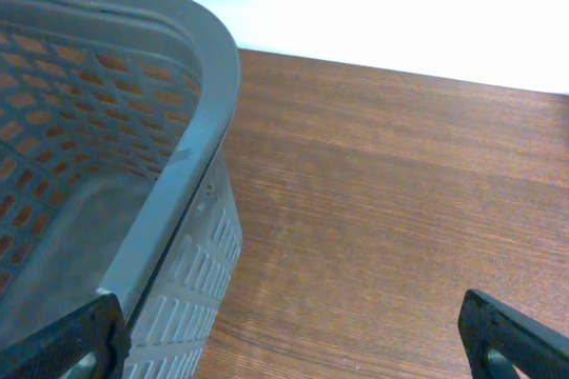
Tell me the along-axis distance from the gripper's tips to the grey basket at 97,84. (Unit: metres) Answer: That'd be 0.214m.
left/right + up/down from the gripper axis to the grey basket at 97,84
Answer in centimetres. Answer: Move the gripper 15.9cm left and 2.8cm up.
